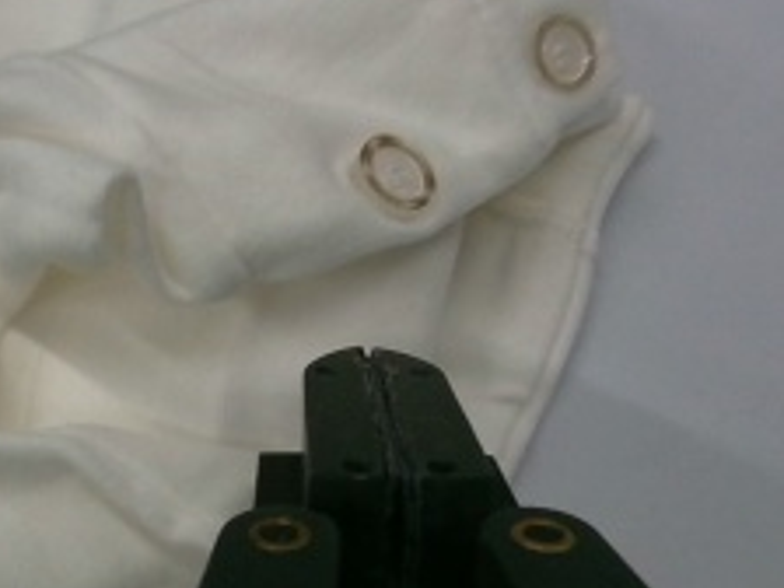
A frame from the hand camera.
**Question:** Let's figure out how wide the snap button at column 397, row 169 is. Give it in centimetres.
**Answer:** Somewhere near 1.3 cm.

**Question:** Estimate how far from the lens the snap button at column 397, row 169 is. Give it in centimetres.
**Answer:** That's 11.6 cm.

